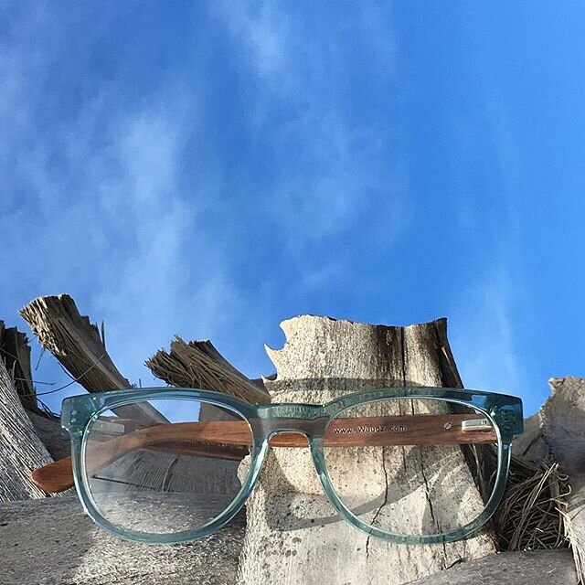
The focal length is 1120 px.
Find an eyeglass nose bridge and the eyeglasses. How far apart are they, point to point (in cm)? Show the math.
Eyeglass nose bridge: pixel (292, 420), depth ~ 34.8 cm
Eyeglasses: pixel (344, 435), depth ~ 34.6 cm
Difference across the image ~ 1.7 cm
Depth difference = 34.8 - 34.6 = 0.2 cm
Total distance = sqrt(difference across the image**2 + depth difference**2) = sqrt(1.7**2 + 0.2**2) = 1.7 cm
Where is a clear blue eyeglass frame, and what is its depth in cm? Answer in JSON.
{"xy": [288, 423], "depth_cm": 34.8}
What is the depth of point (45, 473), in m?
0.360
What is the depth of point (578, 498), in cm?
32.7
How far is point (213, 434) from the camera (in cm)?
36.2
